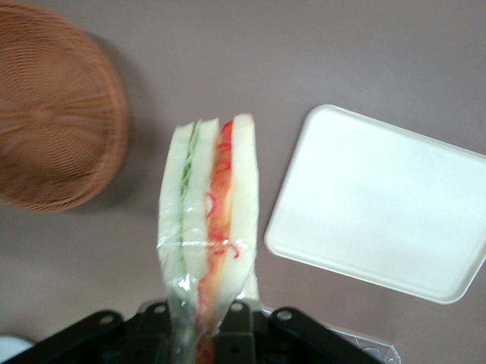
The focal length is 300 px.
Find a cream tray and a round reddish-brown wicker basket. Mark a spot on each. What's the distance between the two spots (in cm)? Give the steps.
Cream tray: pixel (380, 205), depth: about 49.7 cm
Round reddish-brown wicker basket: pixel (53, 114), depth: about 46.3 cm
Difference across the image: about 55.2 cm
Depth difference = 49.7 - 46.3 = 3.4 cm
Straight-line distance = sqrt(difference across the image^2 + depth difference^2) = sqrt(55.2^2 + 3.4^2) = 55.3 cm
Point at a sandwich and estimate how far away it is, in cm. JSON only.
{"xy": [209, 220], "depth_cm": 13.5}
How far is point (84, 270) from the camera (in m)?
0.541
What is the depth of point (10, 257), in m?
0.538
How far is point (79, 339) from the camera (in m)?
0.095
